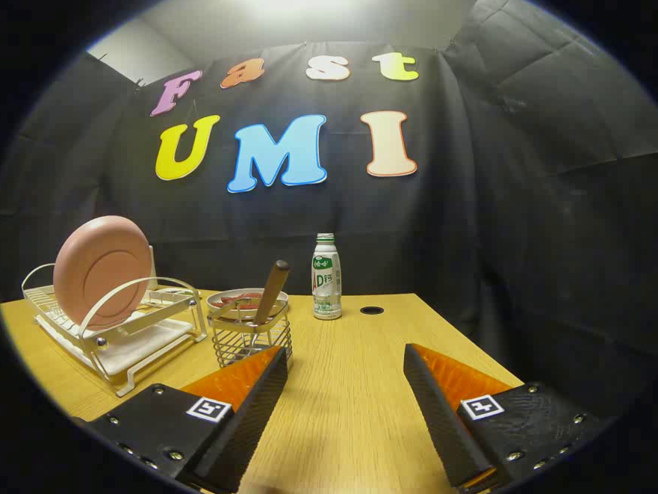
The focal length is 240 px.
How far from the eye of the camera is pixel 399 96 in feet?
2.435

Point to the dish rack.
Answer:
[119, 332]

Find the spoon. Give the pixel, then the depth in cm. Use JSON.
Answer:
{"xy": [270, 291], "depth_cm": 21.0}

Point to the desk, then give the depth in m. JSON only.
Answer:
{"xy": [349, 421], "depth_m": 0.173}

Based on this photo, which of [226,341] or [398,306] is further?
[398,306]

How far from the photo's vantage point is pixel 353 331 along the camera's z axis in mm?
425

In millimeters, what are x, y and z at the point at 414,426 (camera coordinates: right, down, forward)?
(73, 189, 155)

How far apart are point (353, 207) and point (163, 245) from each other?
733 mm

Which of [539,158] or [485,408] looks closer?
[485,408]

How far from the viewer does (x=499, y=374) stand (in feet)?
0.679

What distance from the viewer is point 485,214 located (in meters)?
0.661

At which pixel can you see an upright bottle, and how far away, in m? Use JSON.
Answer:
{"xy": [326, 276], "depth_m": 0.489}

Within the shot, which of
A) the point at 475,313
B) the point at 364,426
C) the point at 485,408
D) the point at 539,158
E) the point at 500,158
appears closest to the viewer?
the point at 485,408

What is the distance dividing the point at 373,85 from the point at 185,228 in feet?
3.107

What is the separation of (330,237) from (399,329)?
9.94 inches

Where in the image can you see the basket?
(252, 341)

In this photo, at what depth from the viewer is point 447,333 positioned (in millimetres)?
369

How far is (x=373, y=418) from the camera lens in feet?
0.580

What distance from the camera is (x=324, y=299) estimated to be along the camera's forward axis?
0.484 meters

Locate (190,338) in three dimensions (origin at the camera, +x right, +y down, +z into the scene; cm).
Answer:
(-23.8, 17.3, 33.7)

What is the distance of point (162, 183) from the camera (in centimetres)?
80.3

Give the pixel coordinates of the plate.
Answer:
(101, 270)

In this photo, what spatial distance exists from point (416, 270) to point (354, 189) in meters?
0.349
